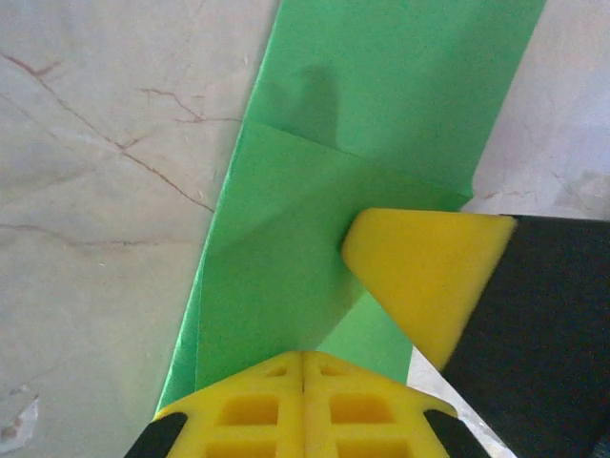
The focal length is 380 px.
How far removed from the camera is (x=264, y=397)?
0.070 meters

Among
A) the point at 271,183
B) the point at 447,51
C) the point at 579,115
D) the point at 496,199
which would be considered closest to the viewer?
the point at 271,183

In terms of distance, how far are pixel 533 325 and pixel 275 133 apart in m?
0.062

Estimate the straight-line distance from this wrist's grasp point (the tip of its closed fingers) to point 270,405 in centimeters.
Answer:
2.3

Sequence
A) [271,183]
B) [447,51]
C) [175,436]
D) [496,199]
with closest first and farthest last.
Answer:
[175,436], [271,183], [447,51], [496,199]

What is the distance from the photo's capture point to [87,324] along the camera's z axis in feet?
0.222

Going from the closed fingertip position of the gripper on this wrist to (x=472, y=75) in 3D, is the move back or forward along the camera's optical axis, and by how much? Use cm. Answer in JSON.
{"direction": "forward", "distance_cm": 2.3}

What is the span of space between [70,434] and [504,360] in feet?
0.279

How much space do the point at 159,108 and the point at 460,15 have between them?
0.291 feet

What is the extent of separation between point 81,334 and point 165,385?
0.078 feet

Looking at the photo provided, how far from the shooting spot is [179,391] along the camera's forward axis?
85mm

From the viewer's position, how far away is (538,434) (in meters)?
0.066

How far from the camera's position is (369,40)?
86 millimetres

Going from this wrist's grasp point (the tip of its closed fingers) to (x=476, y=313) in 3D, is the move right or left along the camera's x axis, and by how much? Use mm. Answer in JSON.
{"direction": "right", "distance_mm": 33}

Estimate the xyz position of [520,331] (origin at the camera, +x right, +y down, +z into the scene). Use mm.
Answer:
(41, 19, 69)

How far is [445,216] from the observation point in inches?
3.19

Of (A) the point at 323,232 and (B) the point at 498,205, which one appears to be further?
(B) the point at 498,205

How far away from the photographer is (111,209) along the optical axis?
0.064m

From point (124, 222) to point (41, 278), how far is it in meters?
0.015

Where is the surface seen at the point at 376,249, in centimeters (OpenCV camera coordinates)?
(1.9, 0.5, 9.2)

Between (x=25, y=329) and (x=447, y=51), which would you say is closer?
(x=25, y=329)

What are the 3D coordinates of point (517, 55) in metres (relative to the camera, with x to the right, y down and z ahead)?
(0.076, -0.061, 0.129)

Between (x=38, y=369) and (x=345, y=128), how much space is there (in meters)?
0.079

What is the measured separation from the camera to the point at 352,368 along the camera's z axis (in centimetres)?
7.9

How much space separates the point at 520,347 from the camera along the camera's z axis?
69 mm

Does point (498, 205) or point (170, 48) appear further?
point (498, 205)

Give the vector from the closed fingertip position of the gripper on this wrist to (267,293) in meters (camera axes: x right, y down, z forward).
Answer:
(-0.009, -0.020, -0.001)
